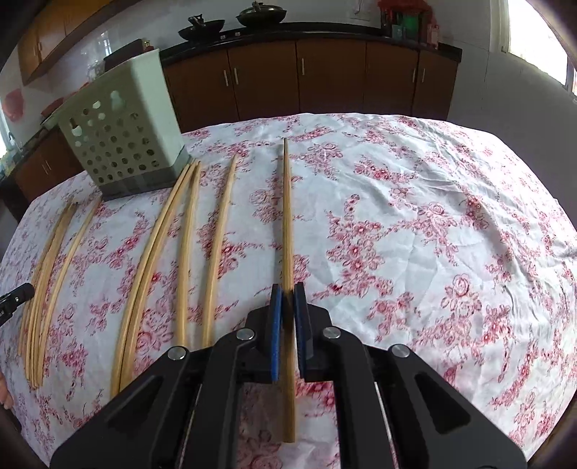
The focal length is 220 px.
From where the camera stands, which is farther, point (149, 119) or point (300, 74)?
point (300, 74)

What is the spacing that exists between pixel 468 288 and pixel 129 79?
30.7 cm

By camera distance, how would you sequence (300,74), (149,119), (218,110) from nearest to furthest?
(149,119) → (300,74) → (218,110)

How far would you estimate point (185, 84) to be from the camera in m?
0.982

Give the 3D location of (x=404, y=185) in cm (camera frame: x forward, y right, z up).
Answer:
(19.1, 11.2, 4.7)

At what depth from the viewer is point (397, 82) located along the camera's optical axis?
1.050 m

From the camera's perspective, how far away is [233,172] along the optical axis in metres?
0.207

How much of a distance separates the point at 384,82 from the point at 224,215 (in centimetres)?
145.6

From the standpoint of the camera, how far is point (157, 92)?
14.8 cm

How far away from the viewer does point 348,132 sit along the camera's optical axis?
10.38 inches

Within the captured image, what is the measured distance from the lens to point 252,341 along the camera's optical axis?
0.076 meters

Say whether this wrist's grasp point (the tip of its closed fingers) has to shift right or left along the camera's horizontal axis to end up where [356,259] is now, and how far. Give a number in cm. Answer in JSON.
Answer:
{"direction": "right", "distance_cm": 4.5}

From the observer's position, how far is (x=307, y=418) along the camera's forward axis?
0.278 feet

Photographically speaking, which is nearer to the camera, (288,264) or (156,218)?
(288,264)

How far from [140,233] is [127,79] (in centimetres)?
14.0

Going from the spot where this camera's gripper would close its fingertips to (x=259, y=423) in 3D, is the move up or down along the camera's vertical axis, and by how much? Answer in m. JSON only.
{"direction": "down", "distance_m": 0.062}

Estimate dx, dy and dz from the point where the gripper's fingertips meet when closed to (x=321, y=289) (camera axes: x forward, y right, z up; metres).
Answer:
(0.003, 0.019, 0.003)

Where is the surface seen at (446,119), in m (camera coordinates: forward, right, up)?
(1.229, 1.231, 0.891)

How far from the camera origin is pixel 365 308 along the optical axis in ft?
0.398

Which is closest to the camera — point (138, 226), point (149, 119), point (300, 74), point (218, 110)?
point (149, 119)

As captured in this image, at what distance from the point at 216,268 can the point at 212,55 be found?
130.1 cm

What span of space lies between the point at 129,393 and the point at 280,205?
16.3 cm

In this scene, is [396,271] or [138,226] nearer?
[396,271]

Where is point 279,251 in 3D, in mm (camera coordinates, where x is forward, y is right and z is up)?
(152, -6, -11)

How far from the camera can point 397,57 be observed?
917mm

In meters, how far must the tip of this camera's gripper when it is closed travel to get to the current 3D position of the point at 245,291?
0.028
